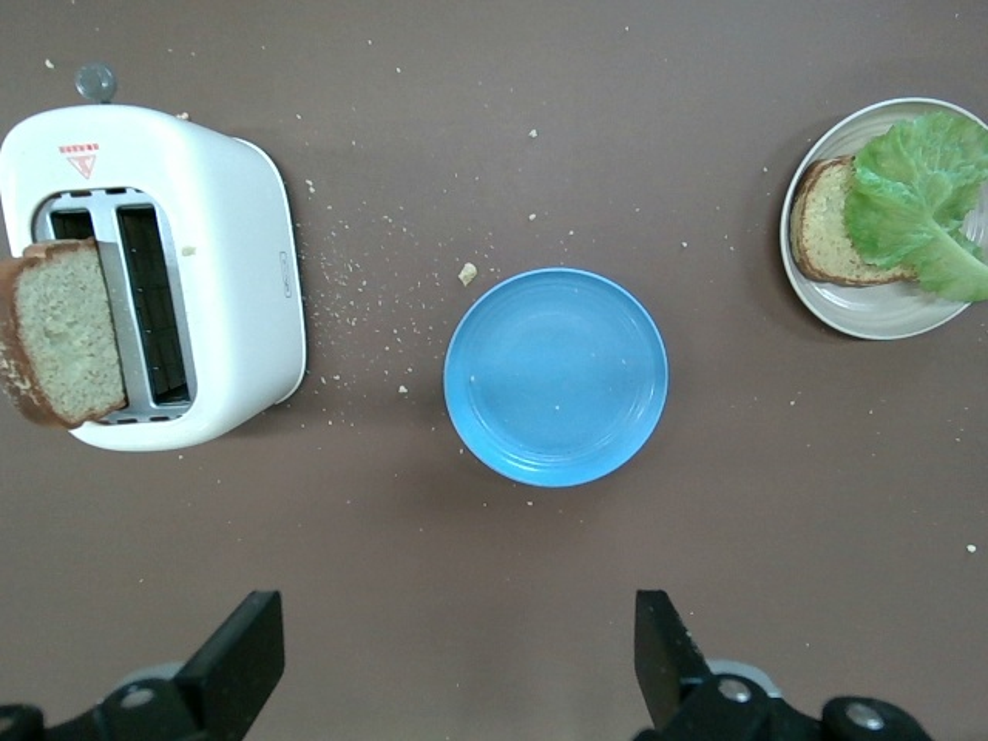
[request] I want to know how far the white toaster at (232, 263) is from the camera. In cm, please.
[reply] 39.5cm
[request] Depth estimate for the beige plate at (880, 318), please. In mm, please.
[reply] 528mm
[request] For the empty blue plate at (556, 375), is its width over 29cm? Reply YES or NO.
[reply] NO
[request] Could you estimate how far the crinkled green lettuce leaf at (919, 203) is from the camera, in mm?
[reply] 471mm
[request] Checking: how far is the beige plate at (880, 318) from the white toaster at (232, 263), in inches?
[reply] 21.0in
